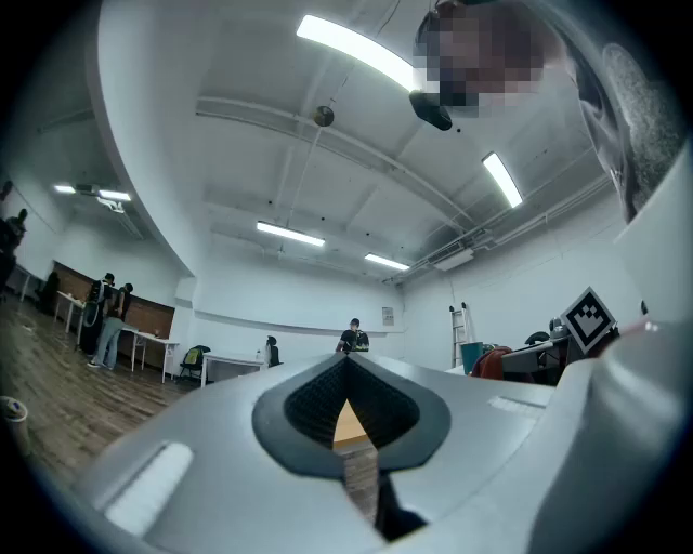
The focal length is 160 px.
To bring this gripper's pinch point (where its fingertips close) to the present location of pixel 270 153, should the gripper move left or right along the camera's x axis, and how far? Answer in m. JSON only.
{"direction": "left", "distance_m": 1.083}

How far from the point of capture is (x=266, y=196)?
101.58 inches

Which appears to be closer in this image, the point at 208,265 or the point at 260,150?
the point at 260,150

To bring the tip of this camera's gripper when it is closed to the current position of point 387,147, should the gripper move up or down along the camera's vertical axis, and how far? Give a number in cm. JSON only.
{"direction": "up", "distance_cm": 179.9}

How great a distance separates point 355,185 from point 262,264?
2684 millimetres

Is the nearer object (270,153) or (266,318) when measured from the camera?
(270,153)

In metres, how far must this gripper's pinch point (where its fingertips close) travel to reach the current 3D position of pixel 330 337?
4.046

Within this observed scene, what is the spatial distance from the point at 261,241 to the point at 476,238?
469.2 centimetres

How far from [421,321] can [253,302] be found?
4.388m

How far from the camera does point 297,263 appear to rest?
398.2cm

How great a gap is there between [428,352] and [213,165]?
6127 millimetres

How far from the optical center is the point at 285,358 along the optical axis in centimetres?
320.8

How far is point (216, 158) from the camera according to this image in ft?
5.867

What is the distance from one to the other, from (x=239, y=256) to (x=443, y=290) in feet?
17.061

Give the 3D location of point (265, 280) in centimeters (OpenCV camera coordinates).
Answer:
(-183.4, 16.6, 351.1)

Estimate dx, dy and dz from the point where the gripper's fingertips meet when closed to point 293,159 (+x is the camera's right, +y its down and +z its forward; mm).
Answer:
(-757, -1701, 1904)

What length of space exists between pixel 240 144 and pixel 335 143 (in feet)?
4.381

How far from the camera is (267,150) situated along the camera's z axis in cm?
184.7

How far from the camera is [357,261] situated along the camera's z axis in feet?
14.528

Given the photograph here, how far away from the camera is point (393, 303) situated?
197.61 inches

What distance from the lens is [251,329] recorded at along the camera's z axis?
3.098 meters

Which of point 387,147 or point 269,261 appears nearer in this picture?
point 387,147

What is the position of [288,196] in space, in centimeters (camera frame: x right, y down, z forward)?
(-100.8, -136.0, 262.4)

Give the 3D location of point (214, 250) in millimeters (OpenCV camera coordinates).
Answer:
(-3002, -530, 3136)

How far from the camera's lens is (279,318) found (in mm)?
3405
